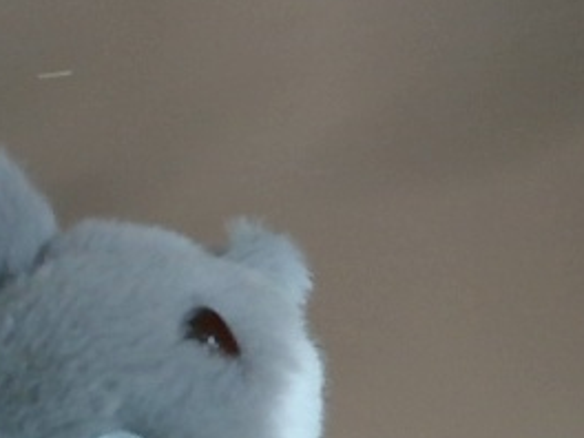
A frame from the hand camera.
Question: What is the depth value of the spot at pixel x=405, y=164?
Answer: 0.330 m

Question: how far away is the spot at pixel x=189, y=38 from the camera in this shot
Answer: 0.298 m

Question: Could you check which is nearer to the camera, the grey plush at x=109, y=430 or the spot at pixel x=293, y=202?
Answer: the grey plush at x=109, y=430

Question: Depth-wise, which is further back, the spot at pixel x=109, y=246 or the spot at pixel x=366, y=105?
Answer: the spot at pixel x=366, y=105

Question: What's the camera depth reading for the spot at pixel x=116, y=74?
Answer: 0.300 m

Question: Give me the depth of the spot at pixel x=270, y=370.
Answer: 0.107 m

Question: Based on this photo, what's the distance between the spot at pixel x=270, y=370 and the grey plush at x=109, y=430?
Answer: 0.021 m

